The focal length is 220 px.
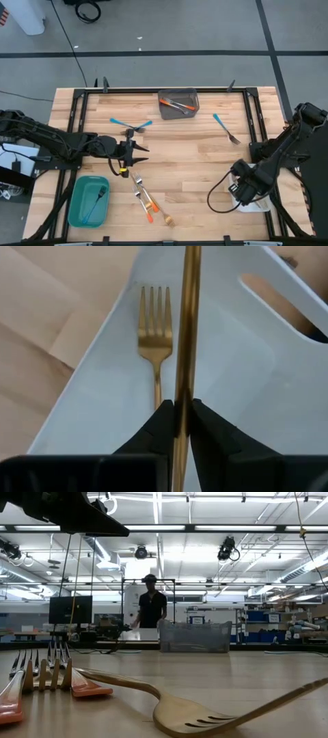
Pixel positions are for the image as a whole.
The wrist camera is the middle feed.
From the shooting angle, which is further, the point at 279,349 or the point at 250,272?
the point at 279,349

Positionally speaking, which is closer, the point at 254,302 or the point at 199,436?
the point at 199,436

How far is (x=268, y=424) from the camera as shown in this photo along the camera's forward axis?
0.641 ft

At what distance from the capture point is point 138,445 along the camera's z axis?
0.203 feet

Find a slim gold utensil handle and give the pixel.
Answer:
(186,327)

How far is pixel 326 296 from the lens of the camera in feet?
0.546

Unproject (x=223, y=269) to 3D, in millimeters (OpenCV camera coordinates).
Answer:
(40, -67, 150)

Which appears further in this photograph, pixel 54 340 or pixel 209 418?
pixel 54 340

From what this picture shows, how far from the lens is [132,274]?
0.143 meters

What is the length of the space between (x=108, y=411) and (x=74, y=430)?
3.1cm

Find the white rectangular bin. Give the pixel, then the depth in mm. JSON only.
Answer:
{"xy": [274, 376], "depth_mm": 181}

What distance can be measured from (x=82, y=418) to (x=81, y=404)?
0.038 feet

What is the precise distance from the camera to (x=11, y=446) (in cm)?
17.0

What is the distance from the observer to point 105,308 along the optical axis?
148mm

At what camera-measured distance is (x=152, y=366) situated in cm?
16.2

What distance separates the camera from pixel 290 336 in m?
0.172

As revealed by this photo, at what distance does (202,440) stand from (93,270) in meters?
0.121

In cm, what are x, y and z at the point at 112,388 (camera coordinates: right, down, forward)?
(-3.8, 1.4, 16.5)

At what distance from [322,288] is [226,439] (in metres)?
0.162
